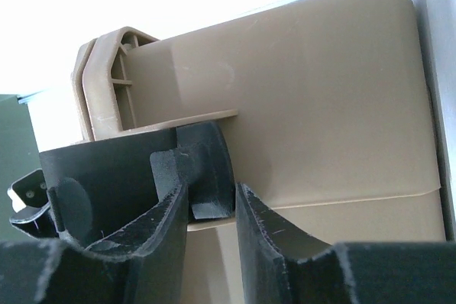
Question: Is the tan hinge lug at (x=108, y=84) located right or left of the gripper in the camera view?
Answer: Left

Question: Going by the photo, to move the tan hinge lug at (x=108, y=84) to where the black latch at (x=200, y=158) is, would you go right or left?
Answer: Right

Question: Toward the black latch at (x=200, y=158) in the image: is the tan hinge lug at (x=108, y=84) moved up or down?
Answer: Down

